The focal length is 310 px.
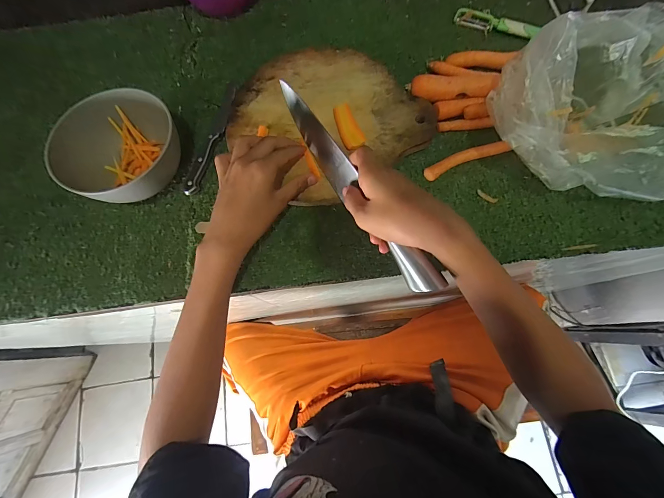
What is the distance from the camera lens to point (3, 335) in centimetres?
95.0

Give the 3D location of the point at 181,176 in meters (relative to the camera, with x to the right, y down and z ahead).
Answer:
(-0.205, -0.099, 0.423)

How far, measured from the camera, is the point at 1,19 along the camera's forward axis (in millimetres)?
517

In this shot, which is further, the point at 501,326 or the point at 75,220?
the point at 75,220

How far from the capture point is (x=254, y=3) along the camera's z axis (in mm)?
497

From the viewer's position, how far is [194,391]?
32.0cm

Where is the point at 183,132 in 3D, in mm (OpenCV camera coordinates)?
(-211, -165, 442)

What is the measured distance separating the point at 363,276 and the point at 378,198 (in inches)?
4.55

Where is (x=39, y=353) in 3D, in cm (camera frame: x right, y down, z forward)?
(-100.3, 35.8, 106.6)

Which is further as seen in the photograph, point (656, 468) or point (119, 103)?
point (119, 103)

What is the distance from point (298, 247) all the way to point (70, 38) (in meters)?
0.526

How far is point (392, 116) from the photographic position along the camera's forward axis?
0.403 m

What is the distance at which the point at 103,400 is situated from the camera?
1.329 m

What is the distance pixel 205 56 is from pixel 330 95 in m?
0.216

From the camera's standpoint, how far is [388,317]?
3.533 ft

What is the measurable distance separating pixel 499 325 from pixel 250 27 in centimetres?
53.6

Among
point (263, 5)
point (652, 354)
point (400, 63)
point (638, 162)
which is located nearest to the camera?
point (638, 162)

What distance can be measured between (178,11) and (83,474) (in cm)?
166.1

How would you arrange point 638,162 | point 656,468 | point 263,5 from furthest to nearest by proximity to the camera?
point 263,5, point 638,162, point 656,468

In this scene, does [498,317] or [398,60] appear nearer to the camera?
[498,317]

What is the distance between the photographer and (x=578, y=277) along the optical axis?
1122mm

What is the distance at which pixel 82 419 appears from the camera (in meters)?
1.274

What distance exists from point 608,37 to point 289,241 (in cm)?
41.0
